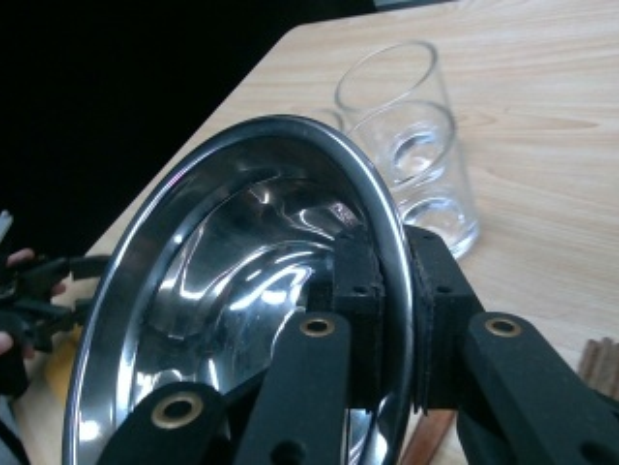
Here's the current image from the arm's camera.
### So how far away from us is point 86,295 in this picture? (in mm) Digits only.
472

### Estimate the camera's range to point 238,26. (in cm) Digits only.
149.1

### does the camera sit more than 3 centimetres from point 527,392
Yes

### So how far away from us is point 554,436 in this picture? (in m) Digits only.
0.047

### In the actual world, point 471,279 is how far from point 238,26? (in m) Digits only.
1.491

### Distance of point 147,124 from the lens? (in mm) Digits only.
1358

